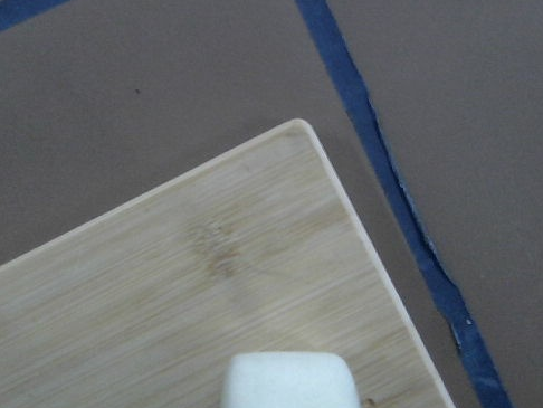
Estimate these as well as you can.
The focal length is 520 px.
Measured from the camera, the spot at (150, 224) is 159 mm away.
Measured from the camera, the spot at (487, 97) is 178 mm away.
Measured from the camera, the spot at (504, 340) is 177 mm away.
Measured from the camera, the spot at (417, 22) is 177 mm away.
